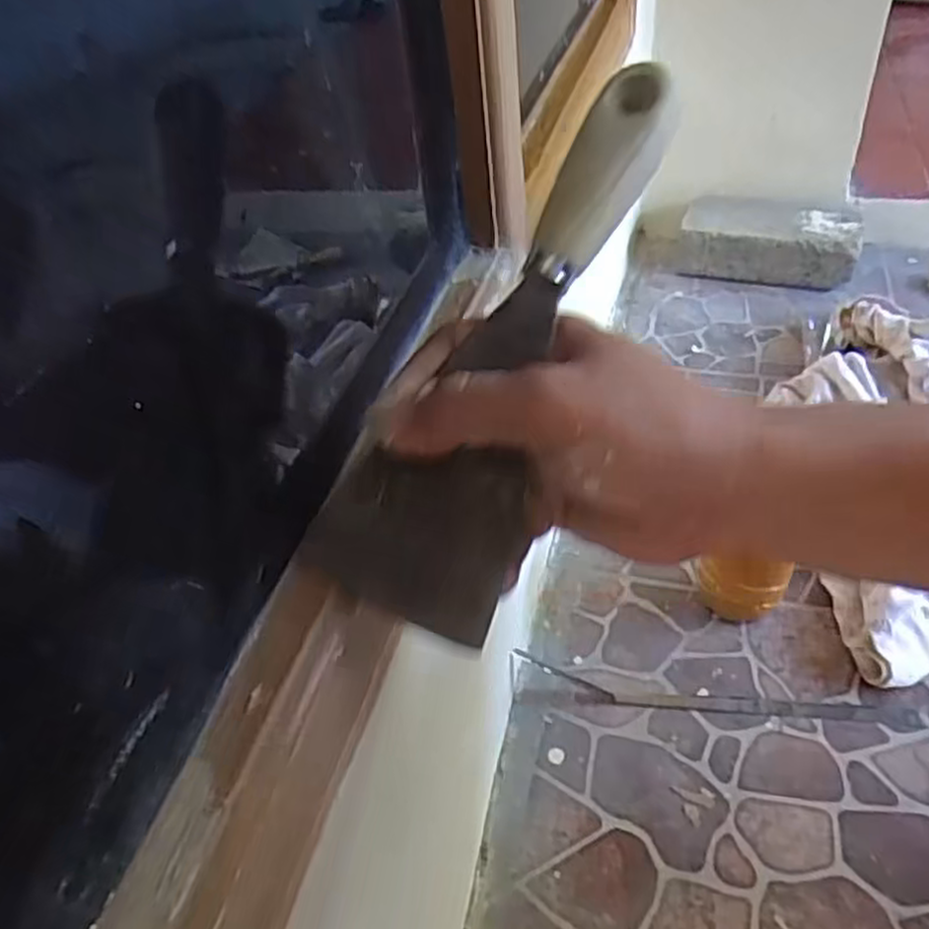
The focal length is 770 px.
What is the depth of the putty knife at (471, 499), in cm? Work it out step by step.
Opposite edges: (646, 60), (383, 611)
True size across the line of sight ≈ 20.4 cm
Size in the image = √((646 − 383)² + (611 − 60)²) = 611 px
Depth = focal length × true size ÷ size in the image = 770 × 20.4 ÷ 611 = 25.7 cm
